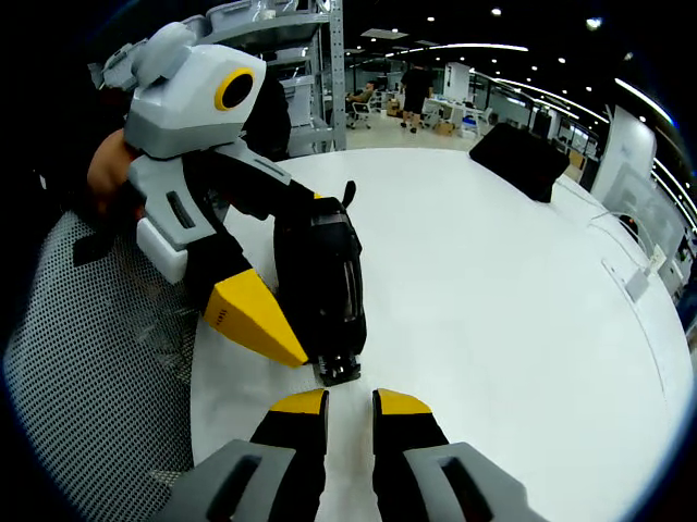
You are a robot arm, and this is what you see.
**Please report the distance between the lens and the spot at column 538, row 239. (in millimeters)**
241 mm.

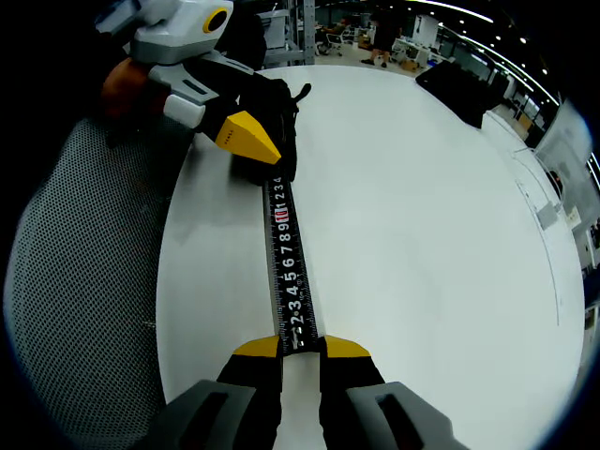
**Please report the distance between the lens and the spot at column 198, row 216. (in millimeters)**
171 mm.

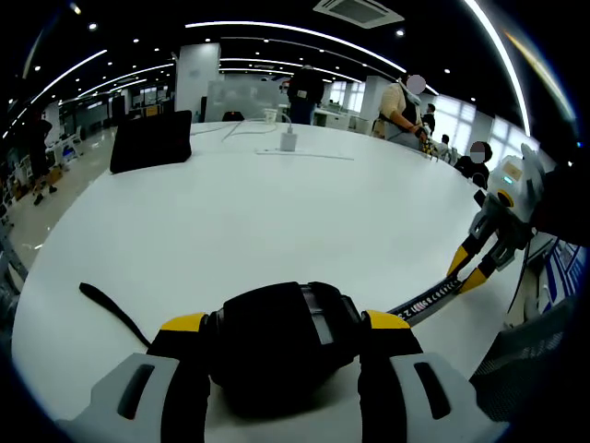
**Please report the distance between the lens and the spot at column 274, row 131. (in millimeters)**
779 mm.

